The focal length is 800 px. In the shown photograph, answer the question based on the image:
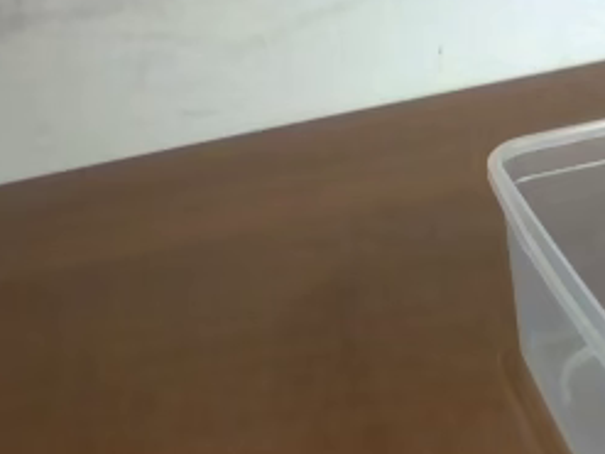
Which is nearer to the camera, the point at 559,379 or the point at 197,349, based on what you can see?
the point at 559,379

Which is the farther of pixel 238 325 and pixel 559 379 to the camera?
pixel 238 325

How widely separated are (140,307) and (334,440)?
0.512 ft

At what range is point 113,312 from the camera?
43.8 centimetres

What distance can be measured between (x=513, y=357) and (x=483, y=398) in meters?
0.029

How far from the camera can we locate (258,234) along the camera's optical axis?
19.03 inches

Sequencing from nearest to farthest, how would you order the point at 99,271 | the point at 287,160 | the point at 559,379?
the point at 559,379
the point at 99,271
the point at 287,160

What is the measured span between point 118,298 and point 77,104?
0.671 feet

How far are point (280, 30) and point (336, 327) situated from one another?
0.892 ft

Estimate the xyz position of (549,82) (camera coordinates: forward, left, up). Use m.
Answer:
(0.602, -0.182, 0.106)

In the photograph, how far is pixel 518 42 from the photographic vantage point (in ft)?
1.998

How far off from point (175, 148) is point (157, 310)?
211 mm

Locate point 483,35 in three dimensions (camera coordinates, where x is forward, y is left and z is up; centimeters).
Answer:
(60.4, -13.4, 14.1)

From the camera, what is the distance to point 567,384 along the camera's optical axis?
0.969ft

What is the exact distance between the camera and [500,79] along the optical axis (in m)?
0.621

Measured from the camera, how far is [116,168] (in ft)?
1.990

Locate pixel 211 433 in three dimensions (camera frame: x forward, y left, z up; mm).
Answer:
(346, 40, -91)

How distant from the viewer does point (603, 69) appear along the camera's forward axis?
60.2cm

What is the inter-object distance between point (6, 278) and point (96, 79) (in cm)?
17.3

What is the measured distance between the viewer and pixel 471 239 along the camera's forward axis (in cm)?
44.2

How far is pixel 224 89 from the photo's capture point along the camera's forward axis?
0.600 m

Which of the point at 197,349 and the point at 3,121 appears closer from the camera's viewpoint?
the point at 197,349

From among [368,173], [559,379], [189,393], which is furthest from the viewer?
[368,173]
